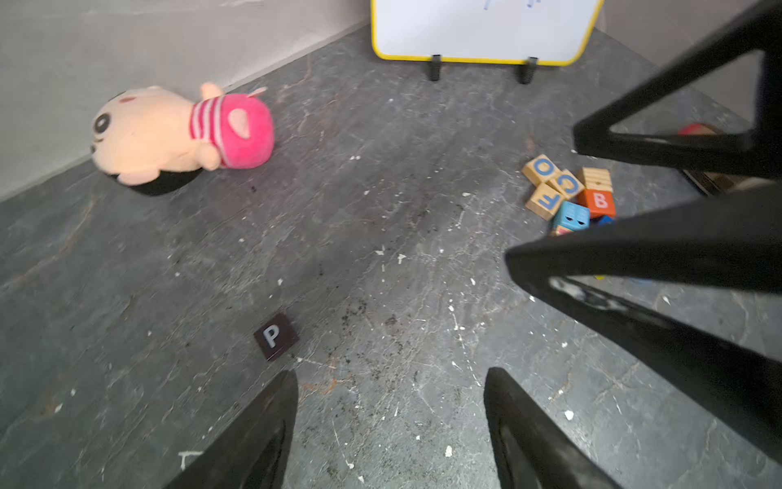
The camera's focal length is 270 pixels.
To bring the orange block @ (x=596, y=199) within the gripper's grasp, should the gripper travel toward the camera image's left side?
Answer:
no
To centre the cube @ (x=571, y=218) in a zoomed-in view, which direction should the image itself be dragged, right or left?
Answer:
left
